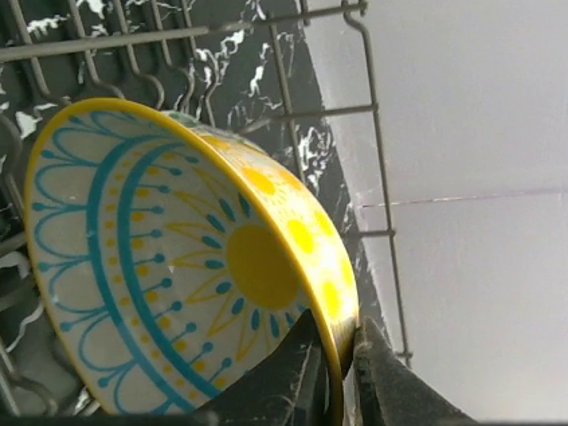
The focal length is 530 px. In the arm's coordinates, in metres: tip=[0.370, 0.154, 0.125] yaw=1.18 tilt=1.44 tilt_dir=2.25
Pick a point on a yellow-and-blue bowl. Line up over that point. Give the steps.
Yellow-and-blue bowl: at (180, 270)
Where the gripper would land: (19, 329)
Gap right in the picture: about 0.016 m
Gap up in the picture: about 0.022 m
Picture right, in the arm's axes = (cos(yaw), sin(yaw)) = (cos(1.18), sin(1.18)) = (0.381, 0.925)
Picture up, in the arm's axes = (-sin(yaw), cos(yaw)) = (-0.925, 0.381)
Move = gap right * picture right + gap up * picture up = 0.016 * (0.381, 0.925) + 0.022 * (-0.925, 0.381) = (-0.014, 0.023) m
Target = tip + move = (0.370, 0.154) + (-0.014, 0.023) = (0.356, 0.177) m
Length of the move = sqrt((-0.014)^2 + 0.023^2) = 0.027 m
Lined up before moving (within 0.02 m)? 0.027 >= 0.02, so no
